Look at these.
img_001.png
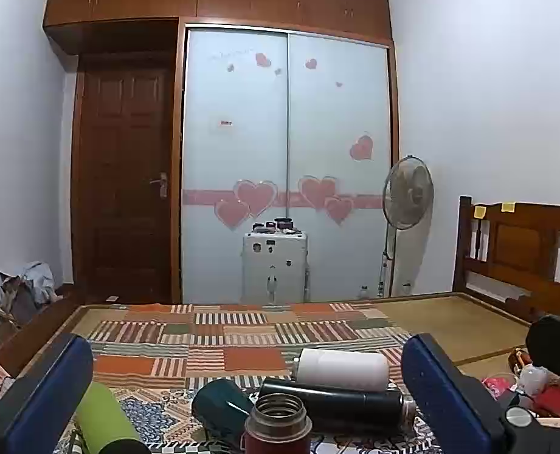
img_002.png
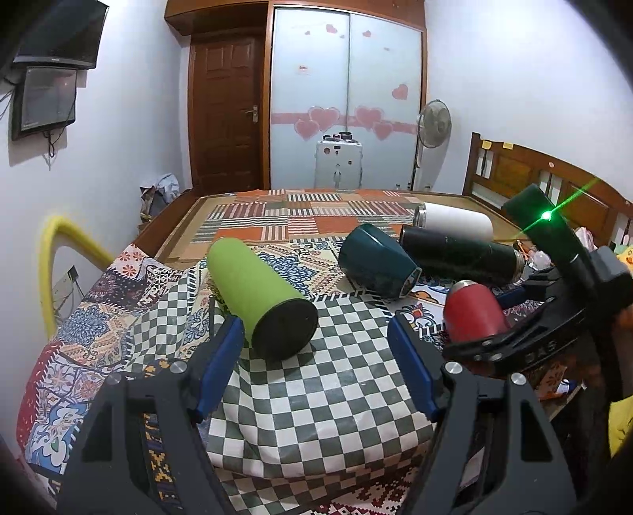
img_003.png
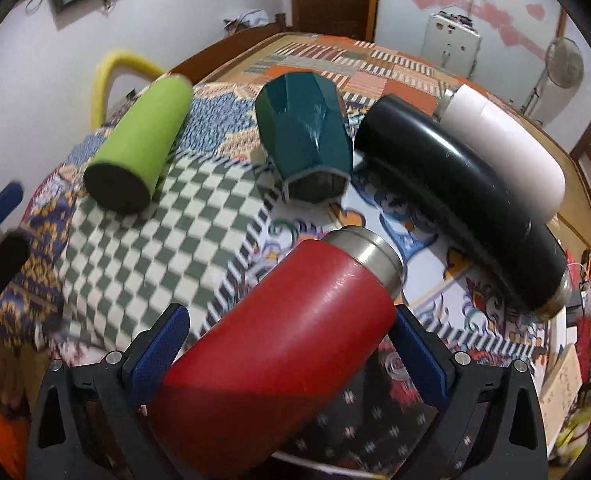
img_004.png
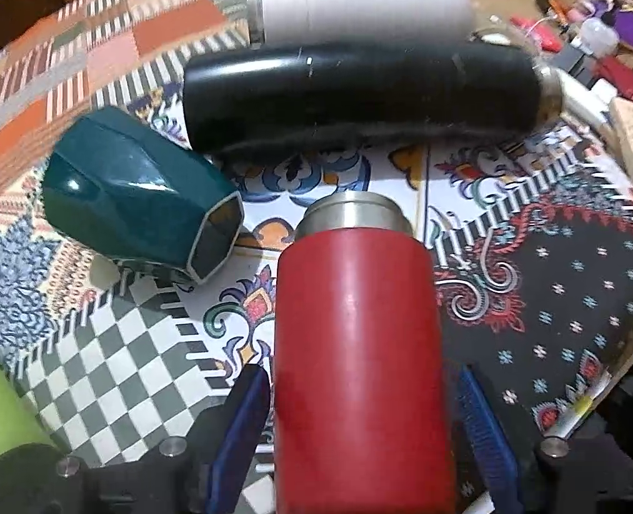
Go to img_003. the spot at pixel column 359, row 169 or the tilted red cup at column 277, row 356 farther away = the spot at pixel column 359, row 169
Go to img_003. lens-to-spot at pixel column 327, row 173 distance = 134mm
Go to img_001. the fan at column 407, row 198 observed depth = 2048mm
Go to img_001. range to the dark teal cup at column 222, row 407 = 405mm
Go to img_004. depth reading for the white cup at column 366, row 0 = 181mm
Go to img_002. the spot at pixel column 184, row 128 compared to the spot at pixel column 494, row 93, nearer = the spot at pixel column 494, row 93
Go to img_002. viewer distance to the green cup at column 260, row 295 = 190mm
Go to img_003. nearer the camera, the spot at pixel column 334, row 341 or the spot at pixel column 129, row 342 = the spot at pixel column 334, row 341
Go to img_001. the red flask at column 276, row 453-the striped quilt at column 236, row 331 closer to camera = the red flask
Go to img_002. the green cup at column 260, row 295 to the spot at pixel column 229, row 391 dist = 80mm
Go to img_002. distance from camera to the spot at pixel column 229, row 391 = 150mm
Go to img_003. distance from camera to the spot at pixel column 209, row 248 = 158mm
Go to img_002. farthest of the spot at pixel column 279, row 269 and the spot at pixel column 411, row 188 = the spot at pixel column 411, row 188
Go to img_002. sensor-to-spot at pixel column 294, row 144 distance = 2019mm
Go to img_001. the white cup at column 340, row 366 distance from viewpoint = 494mm
